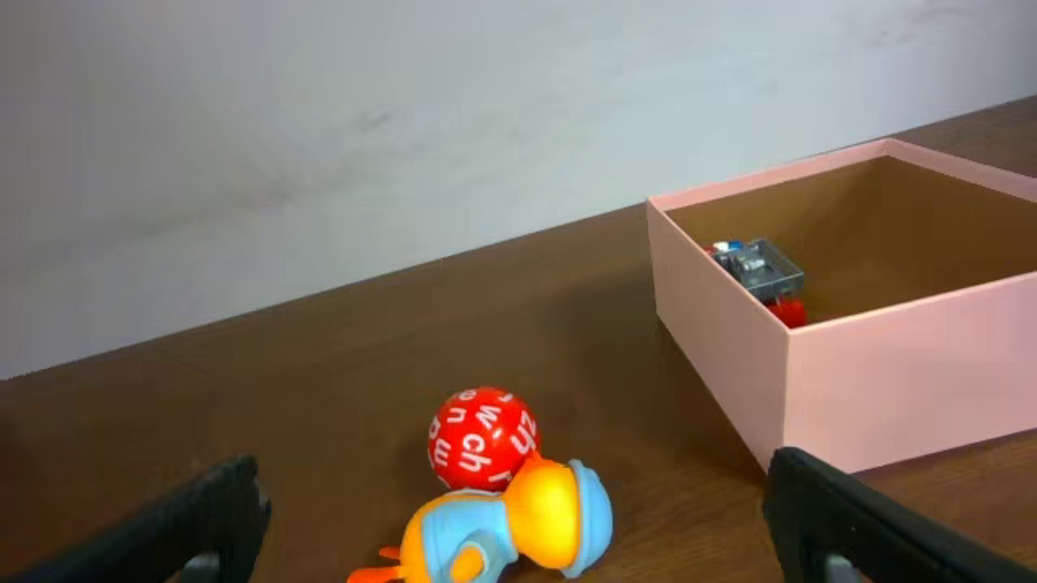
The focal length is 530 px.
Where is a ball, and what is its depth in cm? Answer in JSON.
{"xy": [483, 438], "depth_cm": 28.7}
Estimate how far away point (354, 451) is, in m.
0.38
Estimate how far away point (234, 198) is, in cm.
57.1
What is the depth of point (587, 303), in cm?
47.8
